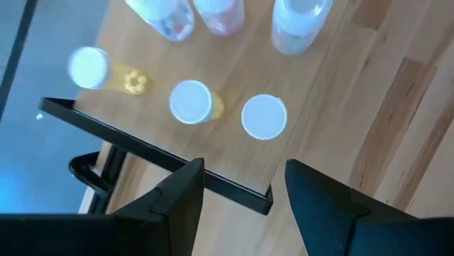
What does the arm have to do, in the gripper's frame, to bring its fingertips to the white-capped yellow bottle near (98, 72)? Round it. left by 0.09 metres / up by 0.04 metres / forward by 0.05 metres
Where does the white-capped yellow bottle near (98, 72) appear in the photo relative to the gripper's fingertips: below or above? above
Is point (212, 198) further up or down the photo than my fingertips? down
